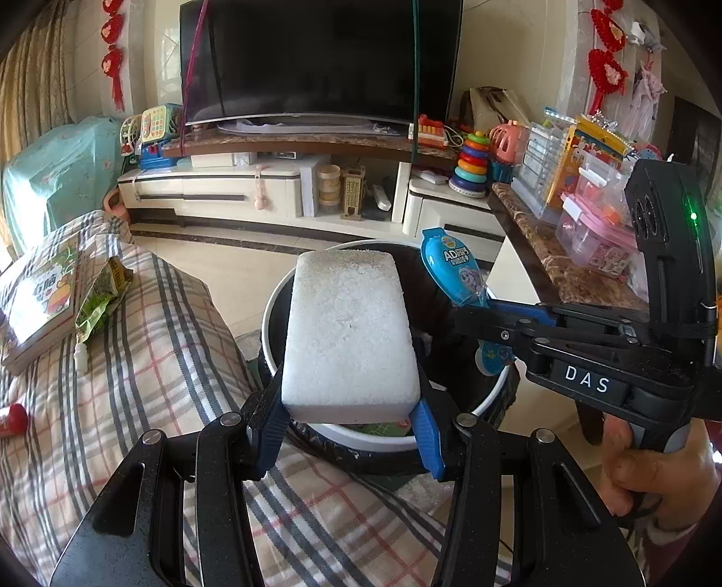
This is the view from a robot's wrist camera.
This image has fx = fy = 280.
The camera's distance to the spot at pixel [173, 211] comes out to 120.9 centimetres.
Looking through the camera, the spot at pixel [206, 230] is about 121.5 centimetres away.
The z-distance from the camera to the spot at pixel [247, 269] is 105.2 centimetres.
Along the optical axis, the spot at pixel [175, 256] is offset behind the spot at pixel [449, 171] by 16.2 centimetres.
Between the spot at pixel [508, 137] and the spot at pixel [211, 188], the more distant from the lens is the spot at pixel [211, 188].
